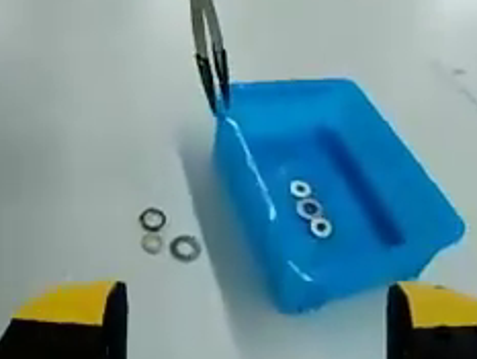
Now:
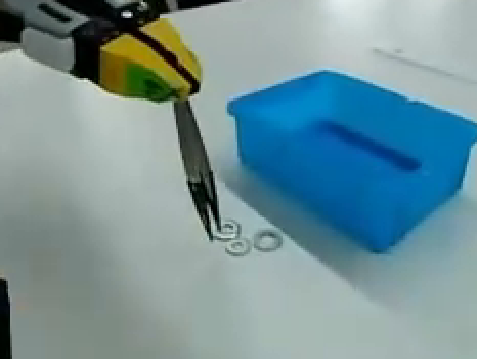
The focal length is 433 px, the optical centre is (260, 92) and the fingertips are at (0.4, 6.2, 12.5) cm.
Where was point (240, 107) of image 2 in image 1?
[229, 97]
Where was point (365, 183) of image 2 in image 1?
[304, 238]
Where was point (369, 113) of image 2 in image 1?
[370, 148]
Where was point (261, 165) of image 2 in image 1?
[226, 162]
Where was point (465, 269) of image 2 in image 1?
out of view
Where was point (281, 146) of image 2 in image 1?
[243, 160]
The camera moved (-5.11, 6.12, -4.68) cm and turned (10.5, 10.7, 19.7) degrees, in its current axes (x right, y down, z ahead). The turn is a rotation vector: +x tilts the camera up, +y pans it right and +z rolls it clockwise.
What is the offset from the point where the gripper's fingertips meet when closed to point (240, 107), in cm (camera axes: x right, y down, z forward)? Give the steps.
Same point in image 1: (229, 97)
Lens distortion: small
Without the rotation = (229, 97) rotated by (-10.5, -10.7, -19.7) degrees = (163, 203)
Disparity in y = 203 - 107 = 96 px
Pixels from centre = 203 - 92 = 111 px
Depth = (focal length * move down - pixels from centre * move ahead) / disparity = (433 * 6.12 - 111 * (-4.68)) / 96 = (2649.96 - (-519.48)) / 96 = 3169.44 / 96 = 33.0 cm
Right of the camera = (x - centre x) * depth / focal length = (240 - 260) * 33.0 / 433 = -1.5 cm
Down from the camera = (y - centre y) * depth / focal length = (107 - 92) * 33.0 / 433 = 1.1 cm
Offset = (right, down, depth) - fingertips = (-1.5, 1.1, 33.0) - (0.4, 6.2, 12.5) = (-1.9, -5.1, 20.5) cm
Between the fingers? no
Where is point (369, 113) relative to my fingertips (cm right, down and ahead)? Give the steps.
Same point in image 1: (370, 148)
Lens distortion: small
Without the rotation = (370, 148) rotated by (-10.5, -10.7, -19.7) degrees = (316, 199)
Disparity in y = 199 - 113 = 86 px
Pixels from centre = 199 - 92 = 107 px
Depth = (focal length * move down - pixels from centre * move ahead) / disparity = (433 * 6.12 - 107 * (-4.68)) / 86 = (2649.96 - (-500.76)) / 86 = 3150.72 / 86 = 36.6 cm
Right of the camera ~ 9.4 cm
Down from the camera ~ 1.8 cm
Offset = (right, down, depth) - fingertips = (9.4, 1.8, 36.6) - (0.4, 6.2, 12.5) = (9.0, -4.4, 24.1) cm
Between the fingers? no
